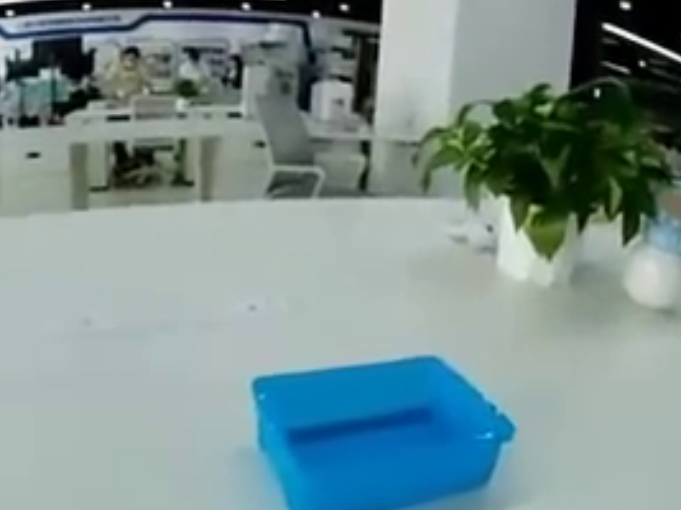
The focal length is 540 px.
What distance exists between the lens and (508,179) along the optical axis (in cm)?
75.6

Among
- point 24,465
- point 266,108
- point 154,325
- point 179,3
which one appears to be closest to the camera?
point 24,465

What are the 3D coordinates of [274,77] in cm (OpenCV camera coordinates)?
(-39.3, -109.6, 317.4)

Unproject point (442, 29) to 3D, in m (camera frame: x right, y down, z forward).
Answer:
(0.598, -1.302, 2.874)

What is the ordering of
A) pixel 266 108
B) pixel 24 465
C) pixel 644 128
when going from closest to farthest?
pixel 24 465 → pixel 644 128 → pixel 266 108

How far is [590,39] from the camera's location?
3337mm

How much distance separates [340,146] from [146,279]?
254.3 cm

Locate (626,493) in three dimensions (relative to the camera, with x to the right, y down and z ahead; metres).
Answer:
(0.240, 0.189, 0.367)

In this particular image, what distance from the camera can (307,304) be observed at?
2.207 ft

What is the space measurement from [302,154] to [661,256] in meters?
2.013

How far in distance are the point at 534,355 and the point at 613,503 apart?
0.246m

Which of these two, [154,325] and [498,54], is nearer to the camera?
[154,325]

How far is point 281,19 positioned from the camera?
5.180m

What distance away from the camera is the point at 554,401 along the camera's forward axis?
0.499m

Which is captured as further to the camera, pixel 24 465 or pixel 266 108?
pixel 266 108

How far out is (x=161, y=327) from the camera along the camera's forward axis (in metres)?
0.581

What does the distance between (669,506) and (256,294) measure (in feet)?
1.766

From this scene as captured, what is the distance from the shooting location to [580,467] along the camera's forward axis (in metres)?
0.399

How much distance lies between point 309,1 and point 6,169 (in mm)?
3921

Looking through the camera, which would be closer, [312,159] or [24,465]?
[24,465]

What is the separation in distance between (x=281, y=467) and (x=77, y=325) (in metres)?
0.360

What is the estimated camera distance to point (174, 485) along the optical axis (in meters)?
0.348

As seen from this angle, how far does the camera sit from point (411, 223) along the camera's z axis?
1108 mm
